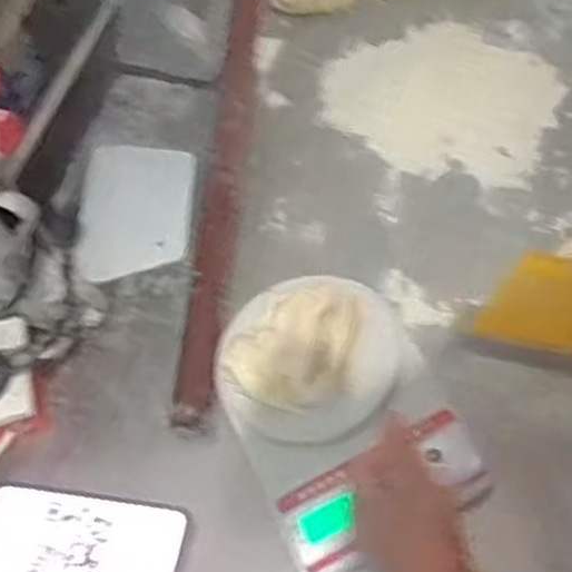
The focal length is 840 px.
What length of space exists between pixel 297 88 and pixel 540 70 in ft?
0.796

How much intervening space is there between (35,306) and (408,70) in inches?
16.40

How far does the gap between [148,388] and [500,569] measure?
1.005 ft

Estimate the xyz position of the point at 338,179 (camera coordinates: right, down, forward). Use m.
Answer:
(0.050, -0.100, 0.783)

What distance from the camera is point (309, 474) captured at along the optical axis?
62.2 centimetres

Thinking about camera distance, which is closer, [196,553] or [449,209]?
[196,553]

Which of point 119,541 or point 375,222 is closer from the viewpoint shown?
point 119,541

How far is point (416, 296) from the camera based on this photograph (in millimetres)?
700

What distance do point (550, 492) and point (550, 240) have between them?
0.706ft

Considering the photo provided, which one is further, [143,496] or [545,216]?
[545,216]

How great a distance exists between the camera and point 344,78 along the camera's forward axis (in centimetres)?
84.2

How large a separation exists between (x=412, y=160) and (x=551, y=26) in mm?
218

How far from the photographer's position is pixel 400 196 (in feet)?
2.506

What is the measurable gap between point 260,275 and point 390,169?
0.162m

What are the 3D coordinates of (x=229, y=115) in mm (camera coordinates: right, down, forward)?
(-55, -168, 821)

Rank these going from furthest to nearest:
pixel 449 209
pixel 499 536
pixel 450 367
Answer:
pixel 449 209, pixel 450 367, pixel 499 536

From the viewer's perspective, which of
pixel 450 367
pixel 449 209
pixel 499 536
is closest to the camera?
pixel 499 536

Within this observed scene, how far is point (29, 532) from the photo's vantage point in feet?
2.136

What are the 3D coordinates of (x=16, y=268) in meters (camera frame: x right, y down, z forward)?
(-0.199, -0.014, 0.638)

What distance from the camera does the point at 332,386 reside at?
0.619 m

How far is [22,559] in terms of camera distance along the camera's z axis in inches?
25.28

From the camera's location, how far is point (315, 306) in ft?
2.024

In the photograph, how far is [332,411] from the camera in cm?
62.8
